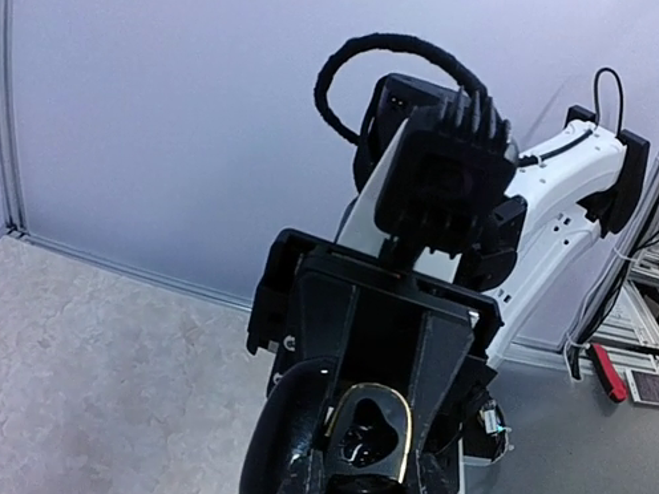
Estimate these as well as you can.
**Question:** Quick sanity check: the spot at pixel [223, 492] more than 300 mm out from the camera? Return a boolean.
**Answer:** True

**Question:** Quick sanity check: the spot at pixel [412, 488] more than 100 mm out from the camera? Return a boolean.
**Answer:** False

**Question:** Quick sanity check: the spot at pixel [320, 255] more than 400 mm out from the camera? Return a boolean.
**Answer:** False

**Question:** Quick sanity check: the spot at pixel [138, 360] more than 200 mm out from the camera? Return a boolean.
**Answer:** True

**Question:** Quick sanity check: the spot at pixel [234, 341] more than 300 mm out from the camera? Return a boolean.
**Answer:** True

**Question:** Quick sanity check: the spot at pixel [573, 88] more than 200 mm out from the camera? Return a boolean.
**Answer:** True

